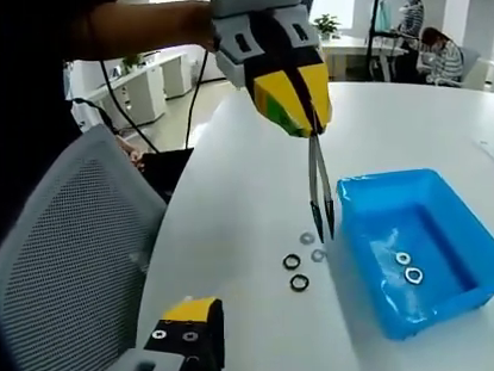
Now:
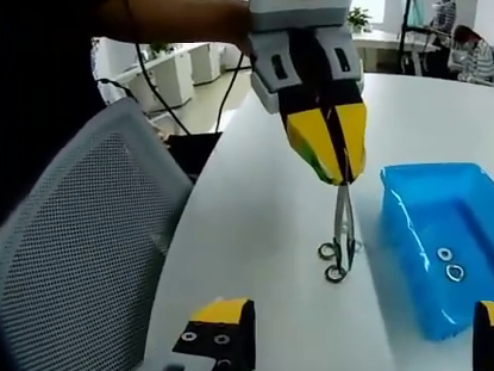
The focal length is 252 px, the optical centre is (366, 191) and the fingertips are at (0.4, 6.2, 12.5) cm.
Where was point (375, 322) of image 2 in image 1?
[338, 325]
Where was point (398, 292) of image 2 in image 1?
[359, 297]
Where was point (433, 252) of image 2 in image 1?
[392, 257]
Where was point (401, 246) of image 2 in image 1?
[361, 253]
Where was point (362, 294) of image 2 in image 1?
[325, 300]
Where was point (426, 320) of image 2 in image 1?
[386, 321]
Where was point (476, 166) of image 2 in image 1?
[433, 171]
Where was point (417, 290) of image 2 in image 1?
[375, 294]
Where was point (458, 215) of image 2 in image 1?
[417, 219]
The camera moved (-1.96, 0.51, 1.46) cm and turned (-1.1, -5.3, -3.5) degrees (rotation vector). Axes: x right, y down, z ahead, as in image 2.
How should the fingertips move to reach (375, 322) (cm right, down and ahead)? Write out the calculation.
In image 1: (338, 325)
Lens distortion: too large to triangulate
Depth by eye: about 18.0 cm
Right of the camera: about 0.7 cm
Down from the camera: about 10.3 cm
Offset = (right, down, depth) - fingertips = (0.7, 10.3, 18.0) - (0.4, 6.2, 12.5) = (0.3, 4.1, 5.5) cm
Between the fingers? no
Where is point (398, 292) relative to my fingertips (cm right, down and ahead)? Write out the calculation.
In image 1: (359, 297)
Lens distortion: too large to triangulate
Depth by eye: about 20.3 cm
Right of the camera: about 2.7 cm
Down from the camera: about 8.6 cm
Offset = (right, down, depth) - fingertips = (2.7, 8.6, 20.3) - (0.4, 6.2, 12.5) = (2.3, 2.4, 7.8) cm
Between the fingers? no
